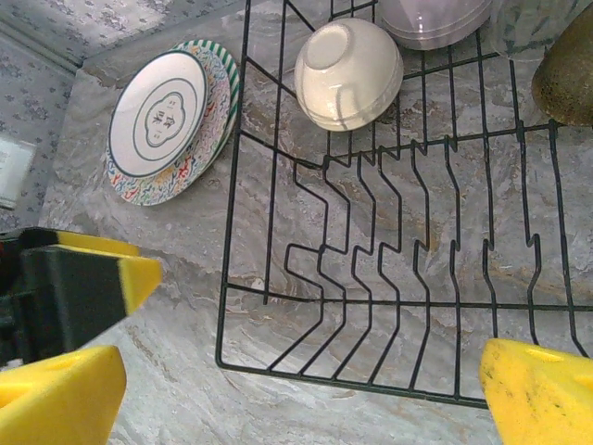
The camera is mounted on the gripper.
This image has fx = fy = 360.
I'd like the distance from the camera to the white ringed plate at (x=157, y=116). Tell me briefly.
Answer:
The white ringed plate at (x=157, y=116) lies at roughly 550 millimetres from the camera.
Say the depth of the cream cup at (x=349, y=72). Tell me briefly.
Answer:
Along the camera's viewing axis, the cream cup at (x=349, y=72) is 334 millimetres out.
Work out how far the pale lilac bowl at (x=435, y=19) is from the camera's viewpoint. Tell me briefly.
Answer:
The camera is separated from the pale lilac bowl at (x=435, y=19) by 328 millimetres.
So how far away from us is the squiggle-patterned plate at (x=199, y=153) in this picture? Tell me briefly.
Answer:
The range from the camera to the squiggle-patterned plate at (x=199, y=153) is 496 millimetres.
